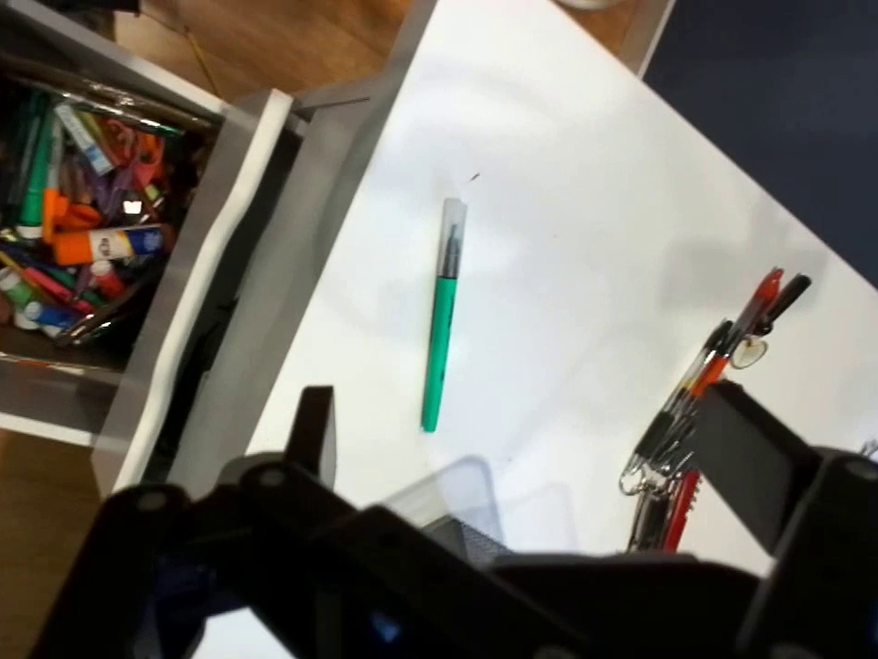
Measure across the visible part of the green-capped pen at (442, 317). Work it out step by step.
Actual span ≈ 13.6 cm
Endpoints: (431, 431), (455, 199)
Apparent span = √((455 - 431)² + (431 - 199)²) = 233 px
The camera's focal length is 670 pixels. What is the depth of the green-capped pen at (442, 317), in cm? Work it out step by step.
Depth = focal length · actual span / apparent span = 670 · 13.6 / 233 = 39.1 cm
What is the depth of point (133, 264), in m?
0.607
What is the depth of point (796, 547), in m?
0.089
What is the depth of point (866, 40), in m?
0.925
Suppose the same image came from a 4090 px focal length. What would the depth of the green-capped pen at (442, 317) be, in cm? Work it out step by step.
Depth = focal length · actual span / apparent span = 4090 · 13.6 / 233 = 238.7 cm
